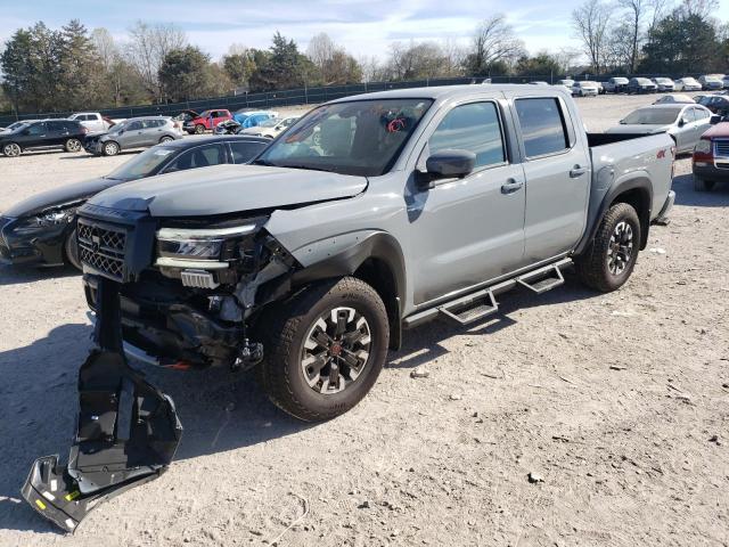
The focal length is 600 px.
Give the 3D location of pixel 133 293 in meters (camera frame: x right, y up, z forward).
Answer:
(-1.34, -0.12, 3.46)

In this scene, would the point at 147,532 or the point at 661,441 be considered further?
the point at 661,441

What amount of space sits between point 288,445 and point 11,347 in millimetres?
3027

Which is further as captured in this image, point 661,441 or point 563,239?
point 563,239

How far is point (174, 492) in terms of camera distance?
3.12m

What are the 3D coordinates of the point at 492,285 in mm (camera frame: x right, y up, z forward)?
(1020, -95, 4742)

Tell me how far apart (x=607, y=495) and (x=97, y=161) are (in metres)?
24.5

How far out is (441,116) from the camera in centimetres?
418

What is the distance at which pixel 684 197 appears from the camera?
11281 mm

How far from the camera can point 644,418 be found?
12.2 feet

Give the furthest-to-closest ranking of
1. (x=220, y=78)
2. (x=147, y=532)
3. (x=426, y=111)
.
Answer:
(x=220, y=78)
(x=426, y=111)
(x=147, y=532)

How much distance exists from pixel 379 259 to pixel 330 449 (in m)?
1.20

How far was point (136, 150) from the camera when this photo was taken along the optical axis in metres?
27.6

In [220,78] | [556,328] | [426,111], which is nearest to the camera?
[426,111]

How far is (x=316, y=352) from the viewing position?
3572mm

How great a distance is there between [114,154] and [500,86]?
81.9 ft

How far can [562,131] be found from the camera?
5.25 m

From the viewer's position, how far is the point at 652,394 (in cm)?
399

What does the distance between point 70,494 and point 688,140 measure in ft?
52.7

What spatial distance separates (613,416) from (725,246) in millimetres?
5184

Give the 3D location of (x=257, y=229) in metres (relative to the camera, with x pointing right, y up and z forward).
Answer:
(-0.57, 0.24, 3.21)

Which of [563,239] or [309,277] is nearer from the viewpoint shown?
[309,277]

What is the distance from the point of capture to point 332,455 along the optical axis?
342 centimetres
